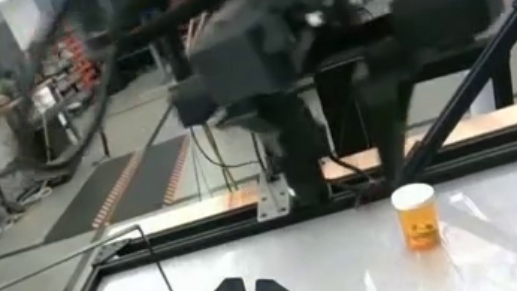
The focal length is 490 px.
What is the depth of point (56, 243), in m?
3.30
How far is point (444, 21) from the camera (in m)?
0.21
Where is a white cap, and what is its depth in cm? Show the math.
Position in the image: (413, 196)
Opposite edges: (392, 203), (433, 189)
Apparent size = √((433 - 392)² + (203 - 189)²) = 43 px
Physical size ≈ 4.7 cm
Depth = focal length × physical size / apparent size = 490 × 4.7 / 43 = 53.6 cm
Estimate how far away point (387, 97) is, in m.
0.24
